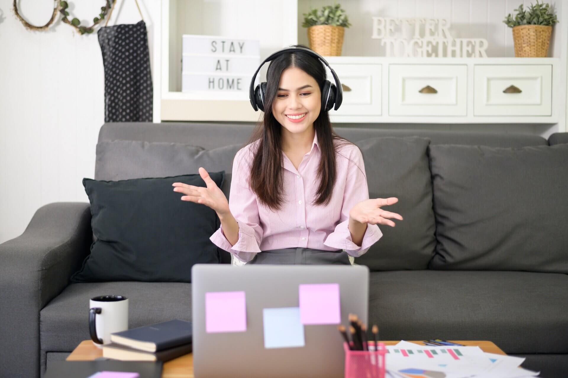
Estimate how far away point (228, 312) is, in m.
0.81
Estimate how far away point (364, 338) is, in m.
0.78
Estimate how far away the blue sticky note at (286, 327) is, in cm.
82.0
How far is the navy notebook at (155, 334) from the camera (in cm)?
100.3
